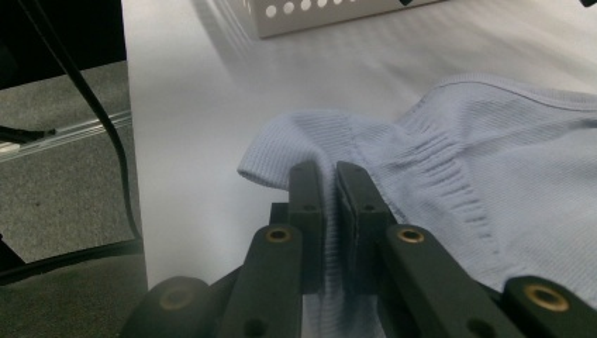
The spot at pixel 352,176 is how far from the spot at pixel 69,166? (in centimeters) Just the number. 130.1
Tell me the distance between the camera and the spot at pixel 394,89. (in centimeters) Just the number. 21.8
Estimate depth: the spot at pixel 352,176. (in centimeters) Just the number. 9.6
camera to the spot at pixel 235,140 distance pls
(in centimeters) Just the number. 19.1
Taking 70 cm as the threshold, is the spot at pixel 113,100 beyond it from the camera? Yes.
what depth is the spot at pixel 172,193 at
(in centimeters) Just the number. 16.8
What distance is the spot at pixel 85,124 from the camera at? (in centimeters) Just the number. 122.5
